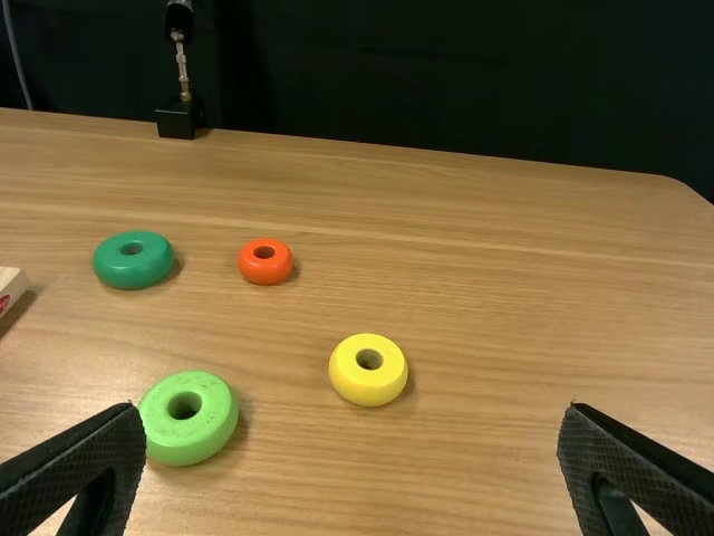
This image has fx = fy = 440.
Does the gap between the lens and the spot at <316, 369> exceed 100 mm?
yes

Estimate the distance that separates the spot at <409, 426> and the spot at <370, 235>. I need it in millimeters. A rough figure will do. Number only.
204

What depth does the camera see the spot at <409, 426> at in millimeters? A rough figure will do. Number only.
257

Does the spot at <266, 156> appear deeper in the image than the spot at <370, 235>?
yes

What's the range from the camera to the spot at <235, 391> in millimeters? A rough figure will do. Number only.
265

